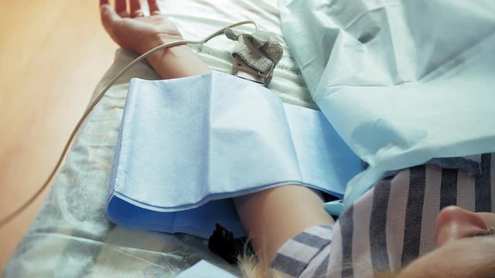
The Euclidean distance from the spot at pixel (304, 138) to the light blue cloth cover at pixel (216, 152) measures 14.3 cm.
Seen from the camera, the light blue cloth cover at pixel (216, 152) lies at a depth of 88.7 cm.
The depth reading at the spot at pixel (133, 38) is 110.9 cm.
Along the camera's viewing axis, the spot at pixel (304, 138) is 97.3 cm out.
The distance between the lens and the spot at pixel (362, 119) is 88.6 cm.
